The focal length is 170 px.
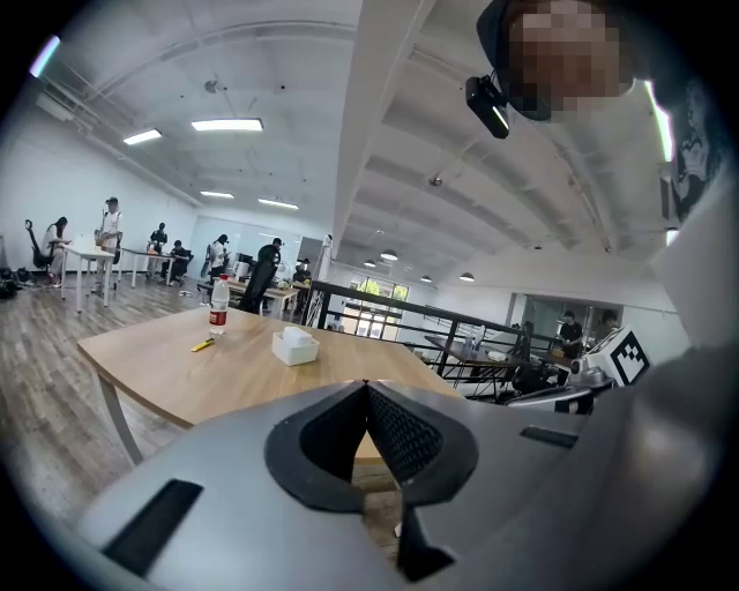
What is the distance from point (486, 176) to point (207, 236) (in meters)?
7.13

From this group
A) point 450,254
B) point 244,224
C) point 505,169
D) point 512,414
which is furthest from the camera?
point 450,254

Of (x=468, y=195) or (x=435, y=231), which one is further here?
(x=435, y=231)

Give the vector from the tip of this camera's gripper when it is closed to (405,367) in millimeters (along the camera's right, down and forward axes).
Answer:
(168, 266, 623)

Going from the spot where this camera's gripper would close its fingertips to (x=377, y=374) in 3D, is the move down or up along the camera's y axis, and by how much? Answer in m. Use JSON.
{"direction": "down", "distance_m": 0.233}

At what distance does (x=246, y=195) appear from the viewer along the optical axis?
4512 millimetres

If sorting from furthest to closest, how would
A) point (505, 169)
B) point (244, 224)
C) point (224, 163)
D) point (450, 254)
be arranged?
point (450, 254) > point (244, 224) > point (224, 163) > point (505, 169)

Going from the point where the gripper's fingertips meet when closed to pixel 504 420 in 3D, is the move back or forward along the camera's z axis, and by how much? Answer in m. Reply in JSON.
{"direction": "back", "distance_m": 0.065}

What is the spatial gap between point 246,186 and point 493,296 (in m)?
8.88

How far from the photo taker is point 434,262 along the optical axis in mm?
6226

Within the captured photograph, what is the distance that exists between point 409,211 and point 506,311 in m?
4.37

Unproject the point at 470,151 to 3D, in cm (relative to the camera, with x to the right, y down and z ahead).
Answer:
(164.7, -228.2, 204.1)

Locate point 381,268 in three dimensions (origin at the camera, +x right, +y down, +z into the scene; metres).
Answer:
(0.533, -0.955, 5.959)

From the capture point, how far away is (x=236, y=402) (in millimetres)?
282

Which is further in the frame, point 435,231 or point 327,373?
point 435,231

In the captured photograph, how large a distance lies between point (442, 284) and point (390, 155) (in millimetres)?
4631

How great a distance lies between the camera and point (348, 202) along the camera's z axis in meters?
2.28

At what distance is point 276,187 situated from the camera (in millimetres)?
4655

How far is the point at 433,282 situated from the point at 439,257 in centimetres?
94.1

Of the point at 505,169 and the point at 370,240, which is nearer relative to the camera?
the point at 505,169

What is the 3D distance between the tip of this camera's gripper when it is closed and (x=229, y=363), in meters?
0.51

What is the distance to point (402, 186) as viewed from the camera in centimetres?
365.3

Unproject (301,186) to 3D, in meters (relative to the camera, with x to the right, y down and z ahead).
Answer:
(-1.912, -3.273, 4.532)

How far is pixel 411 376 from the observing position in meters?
0.65

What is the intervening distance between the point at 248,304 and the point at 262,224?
4.75 metres

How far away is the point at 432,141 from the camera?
6.742ft

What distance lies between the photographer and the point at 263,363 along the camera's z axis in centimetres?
47.1
